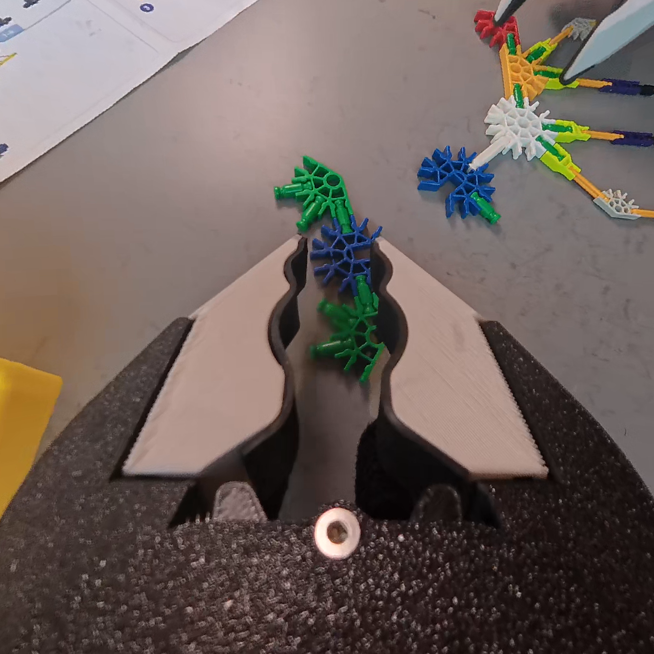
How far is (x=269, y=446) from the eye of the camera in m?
0.07

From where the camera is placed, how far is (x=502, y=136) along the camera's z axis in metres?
0.19

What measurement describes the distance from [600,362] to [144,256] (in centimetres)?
20.5

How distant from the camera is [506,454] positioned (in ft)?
0.22

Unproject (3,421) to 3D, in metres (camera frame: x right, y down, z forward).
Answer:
(-0.084, 0.023, 0.110)

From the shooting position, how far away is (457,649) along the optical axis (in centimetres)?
4.6

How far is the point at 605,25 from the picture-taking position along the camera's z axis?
16.6 cm

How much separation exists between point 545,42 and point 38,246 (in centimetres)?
28.3

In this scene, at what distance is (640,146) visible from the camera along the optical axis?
0.653ft

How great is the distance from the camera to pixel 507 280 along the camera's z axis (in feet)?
0.59

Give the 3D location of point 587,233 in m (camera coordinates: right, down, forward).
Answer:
(0.131, -0.048, 0.186)

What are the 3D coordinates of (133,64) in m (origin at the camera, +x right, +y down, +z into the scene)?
(-0.098, -0.136, 0.191)

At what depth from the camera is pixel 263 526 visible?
0.06m

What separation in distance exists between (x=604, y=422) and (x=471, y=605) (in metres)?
0.15

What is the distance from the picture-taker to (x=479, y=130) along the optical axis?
0.643 feet
